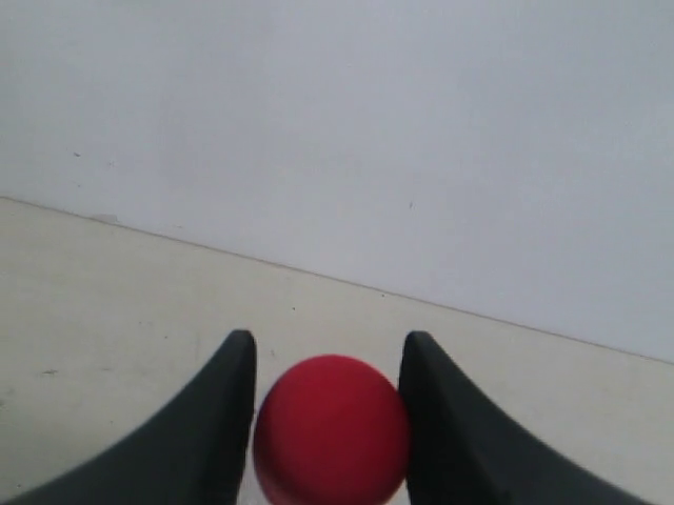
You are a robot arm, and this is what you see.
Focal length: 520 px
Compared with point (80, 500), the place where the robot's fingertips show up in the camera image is higher.
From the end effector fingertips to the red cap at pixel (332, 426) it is 2.3 cm.
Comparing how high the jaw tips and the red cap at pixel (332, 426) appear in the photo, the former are higher.
